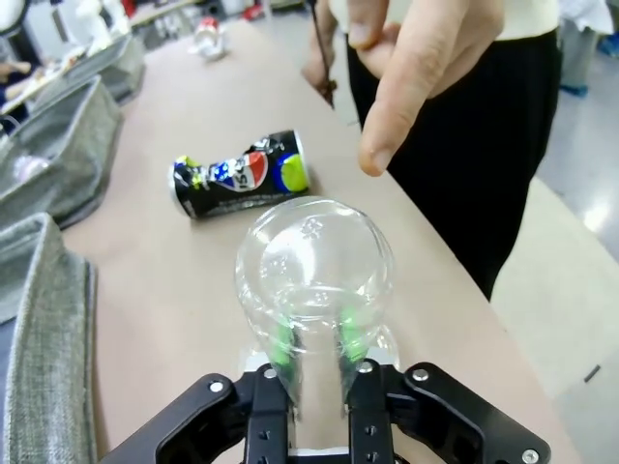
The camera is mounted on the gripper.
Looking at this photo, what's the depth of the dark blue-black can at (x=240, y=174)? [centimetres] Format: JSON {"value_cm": 26.5}
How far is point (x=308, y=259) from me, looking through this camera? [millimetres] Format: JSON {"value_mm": 114}
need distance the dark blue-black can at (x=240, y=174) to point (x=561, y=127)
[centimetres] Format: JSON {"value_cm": 210.3}
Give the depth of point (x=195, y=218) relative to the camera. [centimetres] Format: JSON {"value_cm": 30.0}
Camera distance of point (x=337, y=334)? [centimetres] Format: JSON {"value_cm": 10.1}
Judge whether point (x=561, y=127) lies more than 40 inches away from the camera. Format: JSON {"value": true}
